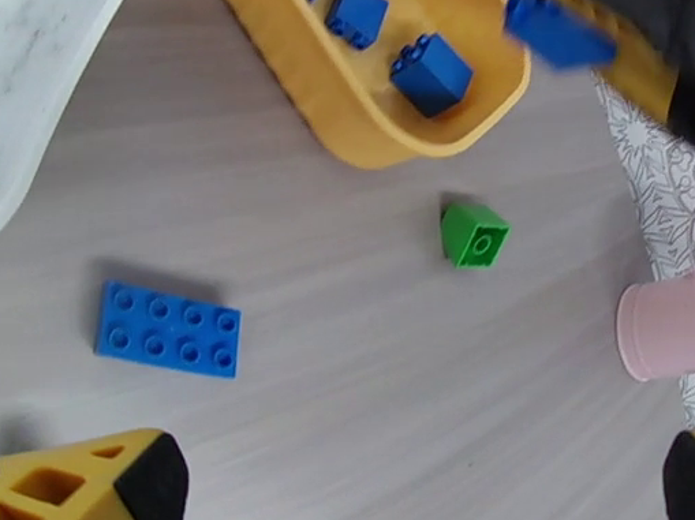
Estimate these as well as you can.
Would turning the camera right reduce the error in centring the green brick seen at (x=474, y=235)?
yes
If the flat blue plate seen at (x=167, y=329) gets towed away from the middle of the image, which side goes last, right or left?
right
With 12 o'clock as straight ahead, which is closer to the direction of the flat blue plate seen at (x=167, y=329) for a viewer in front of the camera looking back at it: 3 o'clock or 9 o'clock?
3 o'clock
